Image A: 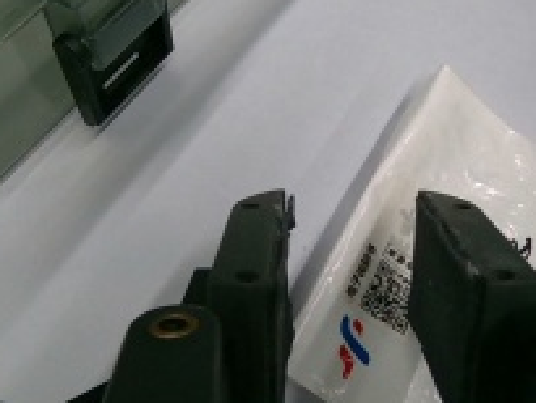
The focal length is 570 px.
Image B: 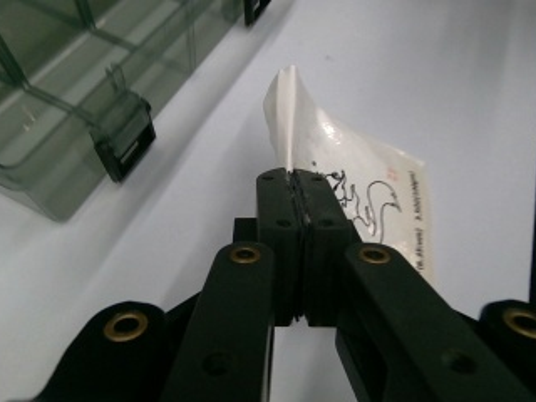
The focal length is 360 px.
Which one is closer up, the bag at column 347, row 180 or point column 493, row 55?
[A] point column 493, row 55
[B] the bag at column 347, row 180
B
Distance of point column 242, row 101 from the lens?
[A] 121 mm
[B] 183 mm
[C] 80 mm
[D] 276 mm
B
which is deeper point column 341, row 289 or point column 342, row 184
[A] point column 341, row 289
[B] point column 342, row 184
B
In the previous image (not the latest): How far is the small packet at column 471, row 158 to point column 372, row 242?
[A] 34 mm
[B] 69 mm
A
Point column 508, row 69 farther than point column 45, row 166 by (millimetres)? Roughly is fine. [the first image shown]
24 mm.
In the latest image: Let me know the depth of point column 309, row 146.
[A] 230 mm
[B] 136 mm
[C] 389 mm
B
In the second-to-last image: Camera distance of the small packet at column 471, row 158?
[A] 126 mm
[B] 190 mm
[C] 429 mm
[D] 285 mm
A
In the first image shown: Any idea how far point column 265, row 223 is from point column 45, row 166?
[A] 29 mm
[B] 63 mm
B
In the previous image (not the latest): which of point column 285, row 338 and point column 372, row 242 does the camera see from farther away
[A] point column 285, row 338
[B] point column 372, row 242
B
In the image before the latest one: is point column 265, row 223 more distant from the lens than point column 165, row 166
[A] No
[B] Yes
A
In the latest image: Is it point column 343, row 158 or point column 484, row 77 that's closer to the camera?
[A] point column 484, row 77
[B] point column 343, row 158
B
